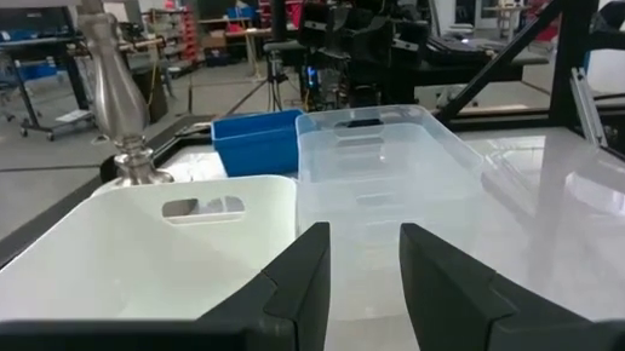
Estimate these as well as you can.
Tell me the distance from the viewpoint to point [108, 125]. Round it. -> ~48 centimeters
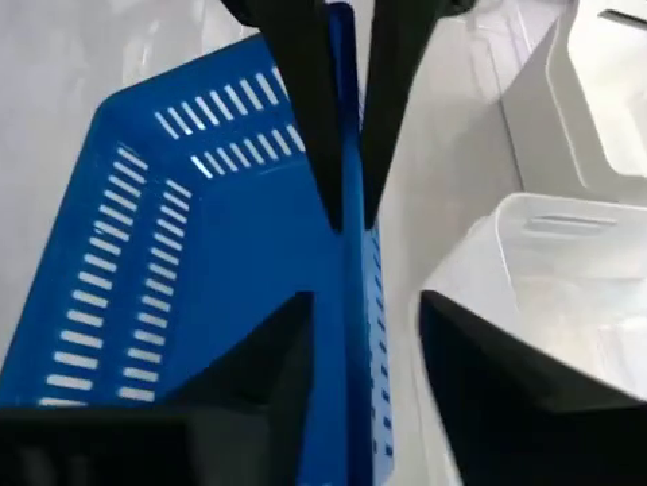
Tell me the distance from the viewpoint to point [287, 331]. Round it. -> ~8 centimeters
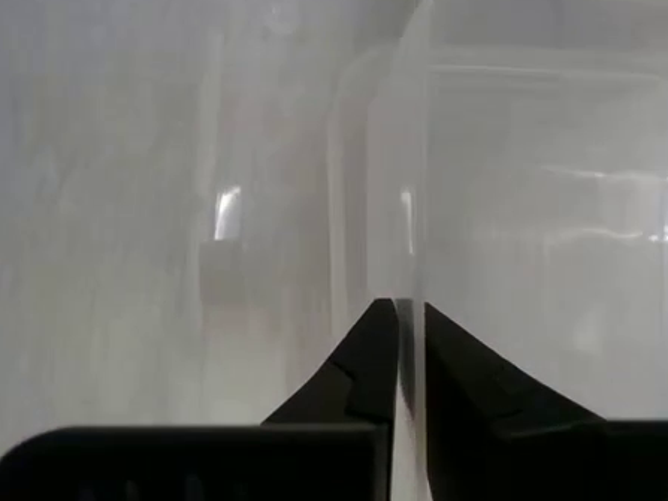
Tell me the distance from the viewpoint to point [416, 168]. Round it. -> ~26 centimeters
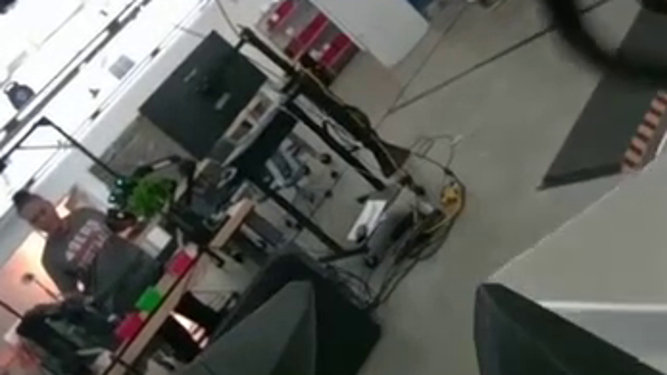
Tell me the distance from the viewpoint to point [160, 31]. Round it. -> ~485 centimeters
